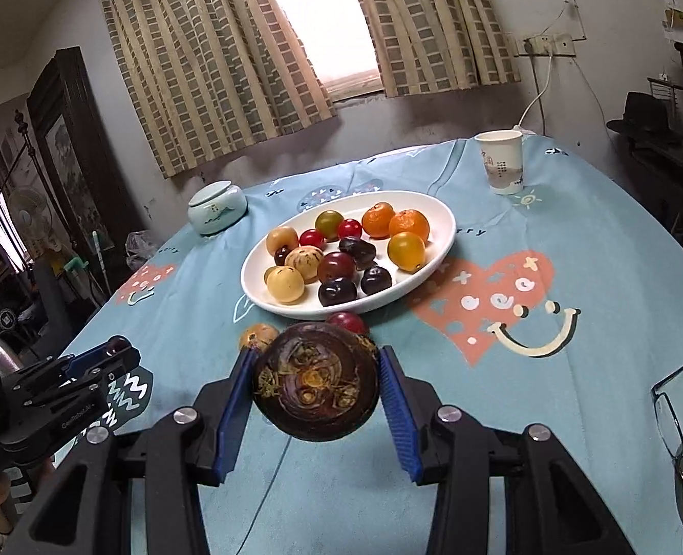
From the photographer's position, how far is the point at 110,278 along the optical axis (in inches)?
59.73

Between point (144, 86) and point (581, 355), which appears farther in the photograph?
point (144, 86)

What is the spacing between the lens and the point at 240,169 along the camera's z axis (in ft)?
4.231

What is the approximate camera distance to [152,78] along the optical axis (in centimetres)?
100.1

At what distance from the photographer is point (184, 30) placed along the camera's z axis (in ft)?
2.914

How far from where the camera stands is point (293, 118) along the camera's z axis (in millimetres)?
1010

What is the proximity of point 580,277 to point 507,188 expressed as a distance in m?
0.207

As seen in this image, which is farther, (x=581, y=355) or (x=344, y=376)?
(x=581, y=355)

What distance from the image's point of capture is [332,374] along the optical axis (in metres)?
0.097

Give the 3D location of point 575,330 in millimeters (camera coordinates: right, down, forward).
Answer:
(184, 41, 193)

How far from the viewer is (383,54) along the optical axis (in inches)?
32.21

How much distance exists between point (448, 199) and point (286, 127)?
84.9 centimetres

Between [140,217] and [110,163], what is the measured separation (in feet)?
1.265

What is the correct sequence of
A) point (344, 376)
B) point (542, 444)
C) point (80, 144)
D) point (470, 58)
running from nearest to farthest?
1. point (542, 444)
2. point (344, 376)
3. point (470, 58)
4. point (80, 144)

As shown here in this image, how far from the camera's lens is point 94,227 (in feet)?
4.570

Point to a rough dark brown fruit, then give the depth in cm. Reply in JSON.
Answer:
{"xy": [317, 381], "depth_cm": 9.6}

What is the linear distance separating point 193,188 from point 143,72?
65.4 cm

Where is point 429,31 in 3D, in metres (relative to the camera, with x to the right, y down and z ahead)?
(0.281, -0.734, 0.709)
